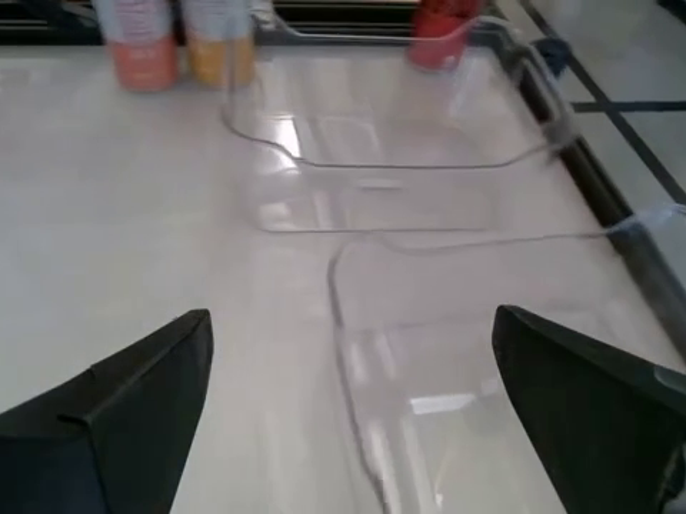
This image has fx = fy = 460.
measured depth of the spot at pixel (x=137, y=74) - 44.8 centimetres
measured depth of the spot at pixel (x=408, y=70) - 55.1 centimetres
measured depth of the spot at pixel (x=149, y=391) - 7.2 centimetres
